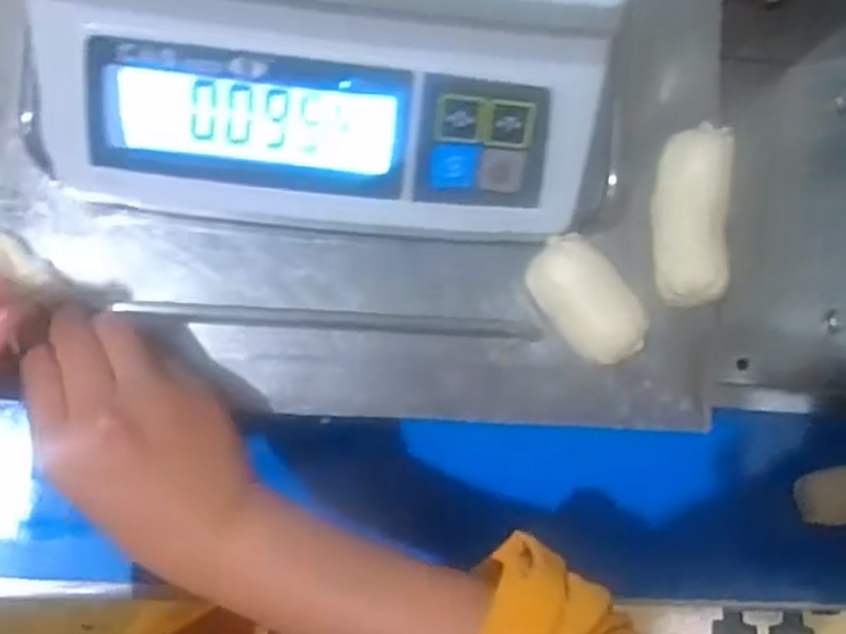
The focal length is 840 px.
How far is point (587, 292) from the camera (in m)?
0.421
